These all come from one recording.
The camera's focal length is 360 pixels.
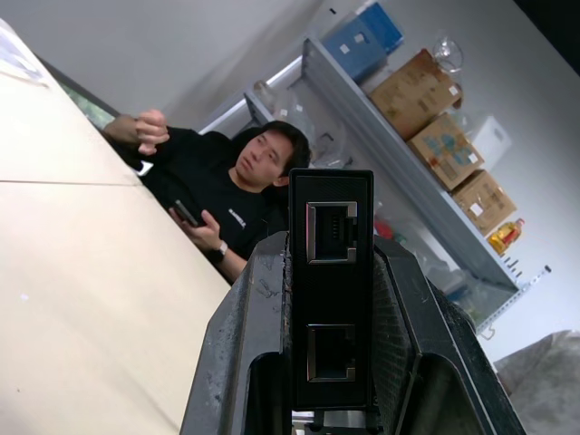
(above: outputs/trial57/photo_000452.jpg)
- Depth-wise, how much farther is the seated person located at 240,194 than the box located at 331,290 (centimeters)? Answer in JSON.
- {"value_cm": 100.4}
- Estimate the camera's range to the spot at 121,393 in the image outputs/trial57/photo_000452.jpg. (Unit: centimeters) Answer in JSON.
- {"value_cm": 22.9}
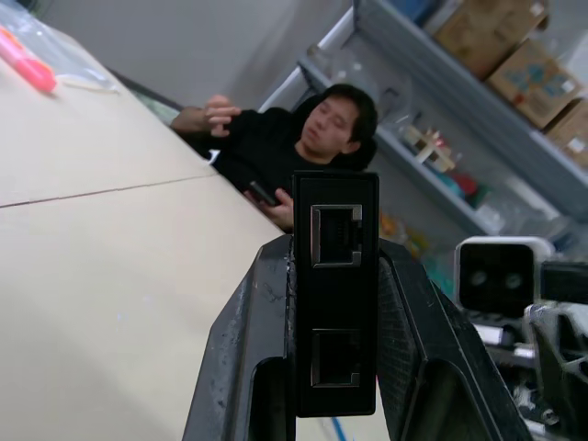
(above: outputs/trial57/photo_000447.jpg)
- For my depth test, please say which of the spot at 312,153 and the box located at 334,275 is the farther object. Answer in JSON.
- {"value": "spot at 312,153"}
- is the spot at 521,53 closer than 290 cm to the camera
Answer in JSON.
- {"value": true}
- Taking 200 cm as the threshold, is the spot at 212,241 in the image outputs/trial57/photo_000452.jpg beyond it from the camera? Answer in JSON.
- {"value": false}
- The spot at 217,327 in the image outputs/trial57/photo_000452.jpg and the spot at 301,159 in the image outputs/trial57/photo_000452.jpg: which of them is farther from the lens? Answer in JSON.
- {"value": "spot at 301,159 in the image outputs/trial57/photo_000452.jpg"}
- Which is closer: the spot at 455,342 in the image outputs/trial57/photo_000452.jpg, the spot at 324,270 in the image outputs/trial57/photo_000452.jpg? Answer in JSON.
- {"value": "spot at 455,342 in the image outputs/trial57/photo_000452.jpg"}
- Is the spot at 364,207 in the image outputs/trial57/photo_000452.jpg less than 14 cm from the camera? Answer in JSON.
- {"value": true}
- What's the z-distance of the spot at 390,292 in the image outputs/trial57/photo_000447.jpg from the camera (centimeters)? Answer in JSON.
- {"value_cm": 7.4}
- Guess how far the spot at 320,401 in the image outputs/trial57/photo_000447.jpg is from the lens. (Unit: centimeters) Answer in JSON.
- {"value_cm": 8.1}
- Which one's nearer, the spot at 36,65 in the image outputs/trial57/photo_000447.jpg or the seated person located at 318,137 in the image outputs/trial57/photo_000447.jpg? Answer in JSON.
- {"value": "spot at 36,65 in the image outputs/trial57/photo_000447.jpg"}
